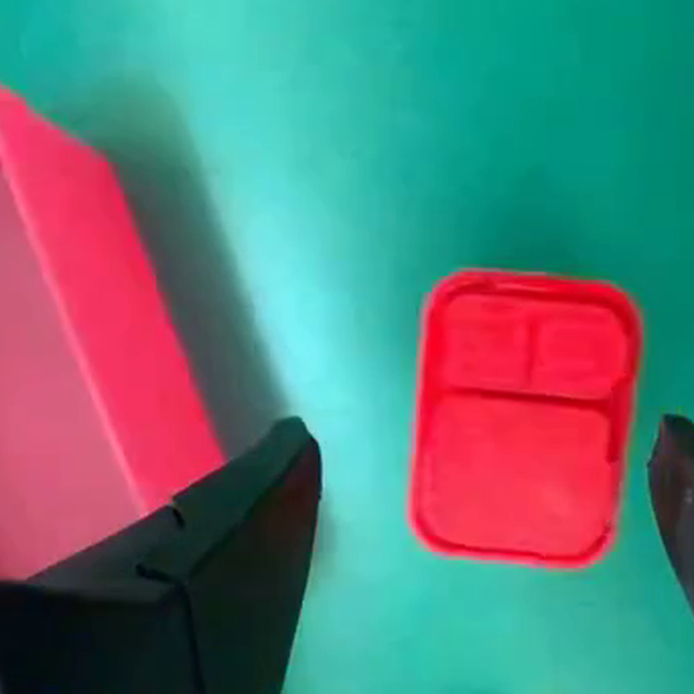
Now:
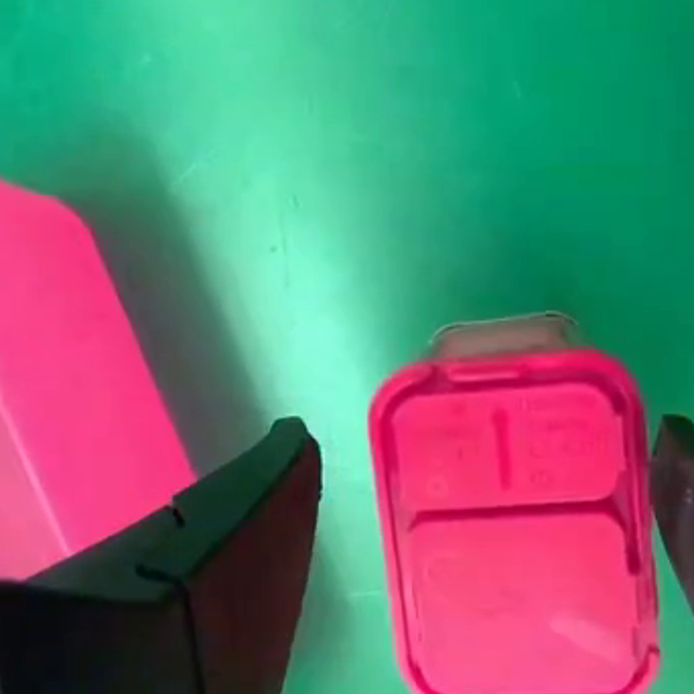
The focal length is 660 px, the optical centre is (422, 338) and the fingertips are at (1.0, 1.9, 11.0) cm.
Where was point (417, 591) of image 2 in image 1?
[435, 452]
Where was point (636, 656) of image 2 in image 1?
[596, 528]
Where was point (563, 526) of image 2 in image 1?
[564, 416]
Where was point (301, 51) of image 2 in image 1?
[309, 24]
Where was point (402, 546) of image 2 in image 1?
[431, 414]
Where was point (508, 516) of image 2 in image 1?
[523, 401]
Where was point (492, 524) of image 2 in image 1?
[509, 406]
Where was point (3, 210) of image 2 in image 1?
[55, 149]
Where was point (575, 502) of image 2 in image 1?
[578, 399]
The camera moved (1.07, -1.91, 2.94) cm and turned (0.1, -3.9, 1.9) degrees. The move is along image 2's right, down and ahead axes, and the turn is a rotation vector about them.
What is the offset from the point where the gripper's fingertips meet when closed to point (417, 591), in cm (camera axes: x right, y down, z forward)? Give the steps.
Match in image 1: (435, 452)
Lens distortion: small
Corrected for the turn = (435, 452) rotated by (-0.1, 3.9, -1.9) degrees = (484, 452)
Parallax in y = 452 - 591 = -139 px
Pixels from centre = 452 - 338 = 114 px
Depth = (focal length · move down - pixels from centre · move ahead) / parallax = (660 · (-1.91) - 114 · 2.94) / (-139) = (-1260.6 - 335.16) / (-139) = -1595.76 / (-139) = 11.5 cm
Right of the camera = (x - centre x) · depth / focal length = (417 - 422) · 11.5 / 660 = -0.1 cm
Down from the camera = (y - centre y) · depth / focal length = (591 - 338) · 11.5 / 660 = 4.4 cm
From the fingertips = (right, down, depth) - fingertips = (-0.1, 4.4, 11.5) - (1.0, 1.9, 11.0) = (-1.1, 2.5, 0.5) cm
Between the fingers? no
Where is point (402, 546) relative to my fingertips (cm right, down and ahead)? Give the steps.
Match in image 1: (431, 414)
Lens distortion: small
Corrected for the turn = (431, 414) rotated by (-0.1, 3.9, -1.9) degrees = (479, 414)
Parallax in y = 414 - 546 = -132 px
Pixels from centre = 414 - 338 = 76 px
Depth = (focal length · move down - pixels from centre · move ahead) / parallax = (660 · (-1.91) - 76 · 2.94) / (-132) = (-1260.6 - 223.44) / (-132) = -1484.04 / (-132) = 11.2 cm
Right of the camera = (x - centre x) · depth / focal length = (402 - 422) · 11.2 / 660 = -0.3 cm
Down from the camera = (y - centre y) · depth / focal length = (546 - 338) · 11.2 / 660 = 3.5 cm
From the fingertips = (right, down, depth) - fingertips = (-0.3, 3.5, 11.2) - (1.0, 1.9, 11.0) = (-1.3, 1.6, 0.2) cm
Between the fingers? maybe
